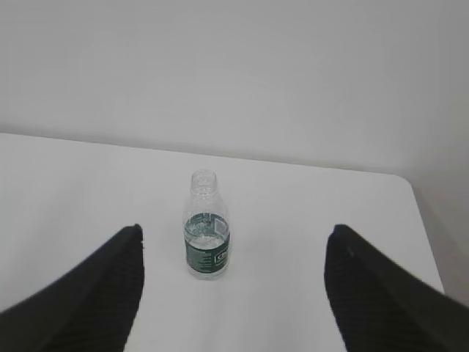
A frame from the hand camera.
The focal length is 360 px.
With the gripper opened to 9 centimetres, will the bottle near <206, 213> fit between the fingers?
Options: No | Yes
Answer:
Yes
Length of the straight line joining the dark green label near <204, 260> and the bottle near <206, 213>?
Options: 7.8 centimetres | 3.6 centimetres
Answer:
7.8 centimetres
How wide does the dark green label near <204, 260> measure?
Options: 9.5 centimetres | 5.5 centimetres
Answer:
5.5 centimetres
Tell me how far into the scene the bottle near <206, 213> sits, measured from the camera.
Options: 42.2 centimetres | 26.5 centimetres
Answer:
42.2 centimetres
